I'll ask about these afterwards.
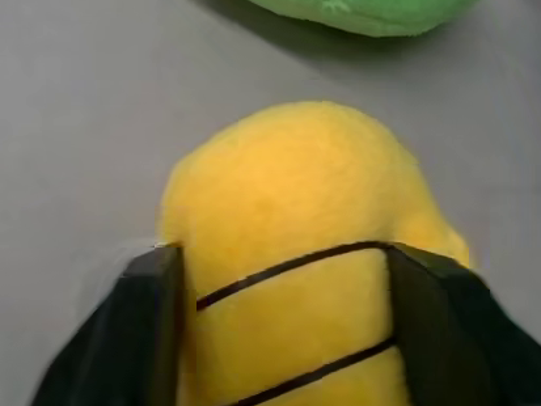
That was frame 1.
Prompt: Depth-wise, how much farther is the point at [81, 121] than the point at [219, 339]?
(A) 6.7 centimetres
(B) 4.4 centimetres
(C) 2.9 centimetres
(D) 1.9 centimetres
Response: (B) 4.4 centimetres

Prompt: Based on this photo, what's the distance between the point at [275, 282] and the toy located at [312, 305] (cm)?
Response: 0.8 centimetres.

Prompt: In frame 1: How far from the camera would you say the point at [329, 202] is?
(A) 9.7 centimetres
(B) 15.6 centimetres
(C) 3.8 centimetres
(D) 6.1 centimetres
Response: (A) 9.7 centimetres

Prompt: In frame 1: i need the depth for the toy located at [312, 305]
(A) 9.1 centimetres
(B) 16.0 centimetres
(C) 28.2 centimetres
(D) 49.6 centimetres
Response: (A) 9.1 centimetres

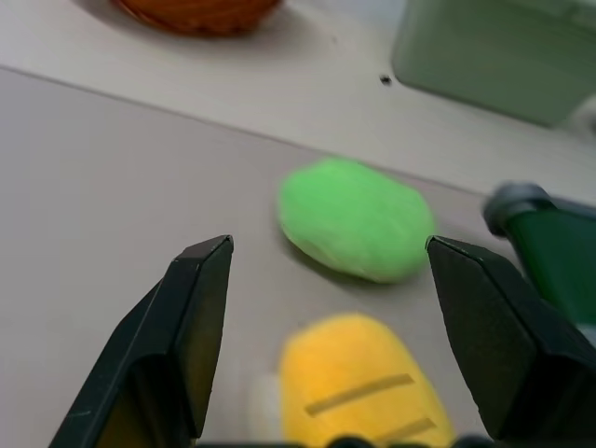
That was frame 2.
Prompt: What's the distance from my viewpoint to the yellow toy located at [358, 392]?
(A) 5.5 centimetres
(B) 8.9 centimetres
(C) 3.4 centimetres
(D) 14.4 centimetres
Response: (D) 14.4 centimetres

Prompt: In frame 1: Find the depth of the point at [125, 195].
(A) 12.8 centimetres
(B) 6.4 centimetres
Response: (A) 12.8 centimetres

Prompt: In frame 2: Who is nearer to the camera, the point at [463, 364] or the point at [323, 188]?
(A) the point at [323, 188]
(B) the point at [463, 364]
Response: (B) the point at [463, 364]

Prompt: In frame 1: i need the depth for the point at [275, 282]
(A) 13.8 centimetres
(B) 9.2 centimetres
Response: (B) 9.2 centimetres

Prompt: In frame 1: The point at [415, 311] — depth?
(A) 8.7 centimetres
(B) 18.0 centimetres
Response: (A) 8.7 centimetres

